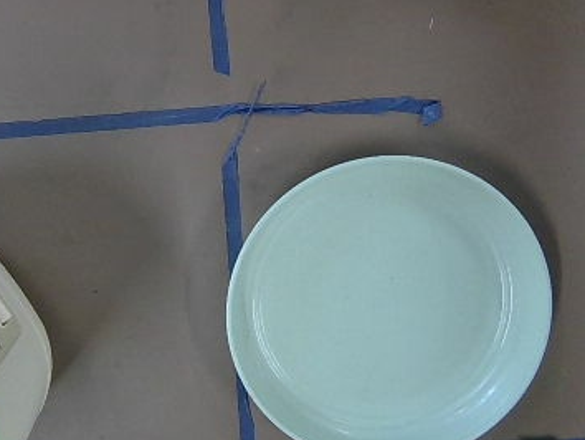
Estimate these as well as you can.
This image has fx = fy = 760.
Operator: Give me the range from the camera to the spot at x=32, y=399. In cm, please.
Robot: Around 42.2 cm.
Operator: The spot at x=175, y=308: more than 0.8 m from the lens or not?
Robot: no
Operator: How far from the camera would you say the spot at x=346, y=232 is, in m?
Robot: About 0.485 m from the camera.
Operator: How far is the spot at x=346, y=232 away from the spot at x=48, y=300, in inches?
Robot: 7.8 in
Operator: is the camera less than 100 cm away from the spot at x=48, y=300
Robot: yes
